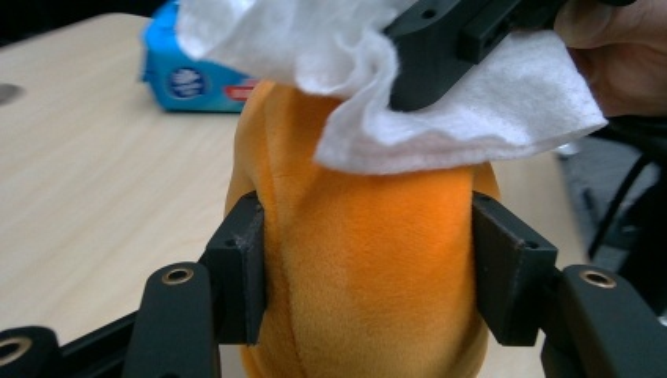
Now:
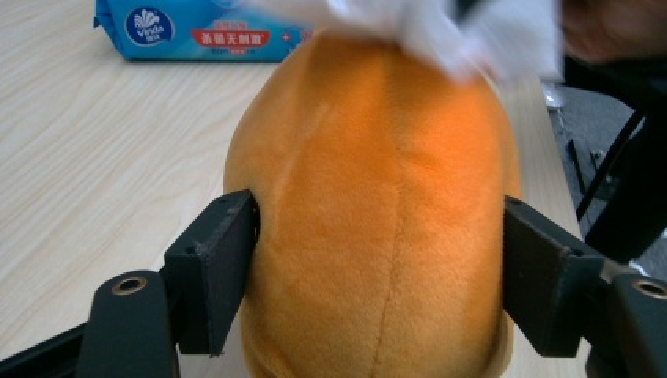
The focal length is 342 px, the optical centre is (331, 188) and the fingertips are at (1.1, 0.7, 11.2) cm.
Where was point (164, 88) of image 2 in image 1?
[197, 137]
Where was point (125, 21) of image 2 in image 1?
[165, 78]
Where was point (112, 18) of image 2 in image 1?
[154, 75]
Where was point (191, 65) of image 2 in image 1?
[221, 116]
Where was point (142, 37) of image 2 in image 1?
[179, 91]
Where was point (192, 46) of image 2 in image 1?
[224, 100]
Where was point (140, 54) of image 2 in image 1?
[177, 106]
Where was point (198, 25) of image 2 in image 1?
[230, 83]
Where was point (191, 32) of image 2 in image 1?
[223, 88]
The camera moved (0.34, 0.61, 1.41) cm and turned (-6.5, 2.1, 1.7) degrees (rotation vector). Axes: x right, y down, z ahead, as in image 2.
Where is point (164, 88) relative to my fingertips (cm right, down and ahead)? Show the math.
Match in image 1: (197, 137)
Lens distortion: small
Corrected for the turn = (197, 137) rotated by (6.5, -2.1, -1.7) degrees = (177, 100)
Parallax in x = 177 - 164 = 13 px
Pixels from centre = 177 - 331 = -154 px
Depth = (focal length · move right - pixels from centre · move ahead) / parallax = (342 · 0.34 - (-154) · 1.41) / 13 = (116.28 - (-217.14)) / 13 = 333.42 / 13 = 25.6 cm
Right of the camera ≈ -12.7 cm
Down from the camera ≈ -7.5 cm
From the fingertips = (right, down, depth) - fingertips = (-12.7, -7.5, 25.6) - (1.1, 0.7, 11.2) = (-13.8, -8.2, 14.4) cm
Is that point where the fingertips would close? no
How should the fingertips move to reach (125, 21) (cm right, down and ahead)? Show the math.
Match in image 1: (165, 78)
Lens distortion: small, but there's too little parallax to triangulate reliably
Depth ≈ 25.7 cm
Right of the camera ≈ -15.7 cm
Down from the camera ≈ -12.7 cm
From the fingertips = (right, down, depth) - fingertips = (-15.7, -12.7, 25.7) - (1.1, 0.7, 11.2) = (-16.8, -13.4, 14.5) cm
Is that point where the fingertips would close? no
